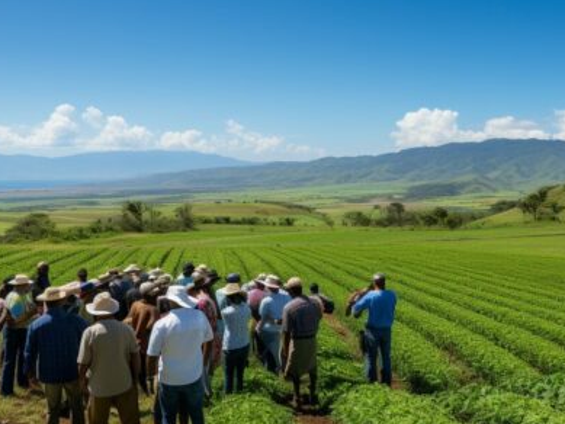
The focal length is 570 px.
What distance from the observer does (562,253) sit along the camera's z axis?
5241cm

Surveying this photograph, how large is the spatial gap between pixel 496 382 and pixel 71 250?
61401mm

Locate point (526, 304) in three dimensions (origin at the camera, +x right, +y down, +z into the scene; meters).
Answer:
(10.28, 3.89, 23.16)

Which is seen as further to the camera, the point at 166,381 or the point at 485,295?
the point at 485,295

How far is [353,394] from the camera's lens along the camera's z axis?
11.6 meters

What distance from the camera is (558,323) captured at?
19.1 meters

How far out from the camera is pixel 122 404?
356 inches

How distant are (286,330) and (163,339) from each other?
3630 mm

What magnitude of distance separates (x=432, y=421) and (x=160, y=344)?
4597 millimetres

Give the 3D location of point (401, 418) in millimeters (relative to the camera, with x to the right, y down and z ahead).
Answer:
(1989, 3456, 9326)

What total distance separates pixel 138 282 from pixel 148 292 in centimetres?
571

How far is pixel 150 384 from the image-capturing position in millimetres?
14134

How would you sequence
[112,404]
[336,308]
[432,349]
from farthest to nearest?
[336,308], [432,349], [112,404]

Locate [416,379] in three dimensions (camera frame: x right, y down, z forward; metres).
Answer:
(3.32, 4.17, 13.85)

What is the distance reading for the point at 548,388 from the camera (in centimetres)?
1177

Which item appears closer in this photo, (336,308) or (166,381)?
(166,381)

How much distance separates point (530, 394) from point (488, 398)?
5.89ft

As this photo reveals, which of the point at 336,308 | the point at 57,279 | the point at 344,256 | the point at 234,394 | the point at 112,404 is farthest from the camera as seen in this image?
the point at 344,256

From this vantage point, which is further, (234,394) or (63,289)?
(234,394)

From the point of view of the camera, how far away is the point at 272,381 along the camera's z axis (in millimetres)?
13133

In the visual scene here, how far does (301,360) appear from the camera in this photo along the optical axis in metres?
12.0

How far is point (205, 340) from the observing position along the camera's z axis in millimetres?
9914

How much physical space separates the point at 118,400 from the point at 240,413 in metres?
2.33
